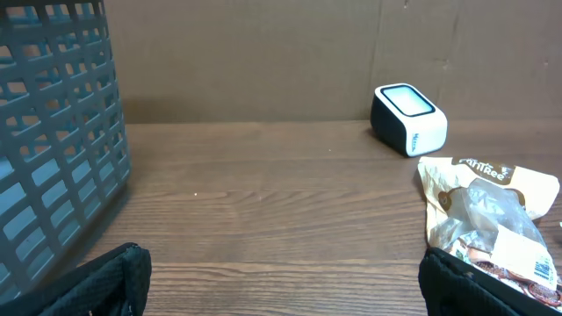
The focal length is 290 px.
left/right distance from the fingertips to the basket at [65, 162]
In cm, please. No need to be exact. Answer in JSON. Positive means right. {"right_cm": -20}
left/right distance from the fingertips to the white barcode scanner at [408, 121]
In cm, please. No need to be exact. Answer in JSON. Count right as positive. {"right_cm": 20}
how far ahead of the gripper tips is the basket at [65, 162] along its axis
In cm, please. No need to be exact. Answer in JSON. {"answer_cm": 16}
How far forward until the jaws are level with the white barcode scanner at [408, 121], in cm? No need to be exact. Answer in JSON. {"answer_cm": 37}
